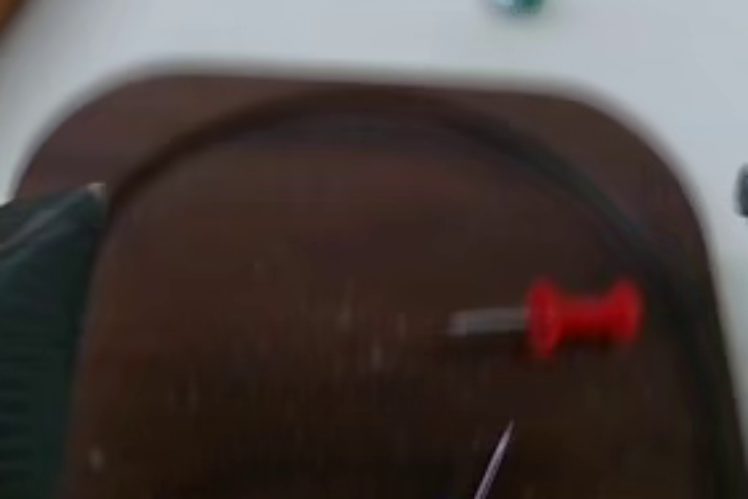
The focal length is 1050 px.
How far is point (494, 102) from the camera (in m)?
0.151
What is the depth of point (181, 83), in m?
0.145
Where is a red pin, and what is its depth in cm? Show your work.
Position in the image: (555, 314)
Edge pixels: (452, 318), (640, 318)
Size in pixels = 640 − 452 = 188 px
Physical size ≈ 2.5 cm
Depth = focal length × physical size ÷ size in pixels = 1050 × 2.5 ÷ 188 = 14.0 cm
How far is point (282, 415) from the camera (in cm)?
12.7
